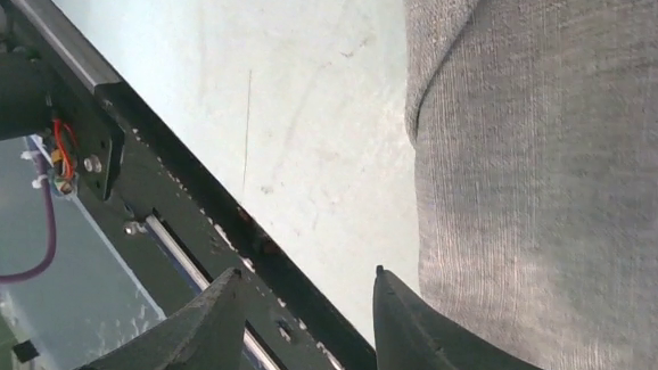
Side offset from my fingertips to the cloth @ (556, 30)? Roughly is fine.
Maybe 7 cm to the right.

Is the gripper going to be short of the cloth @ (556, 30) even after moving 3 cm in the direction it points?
yep

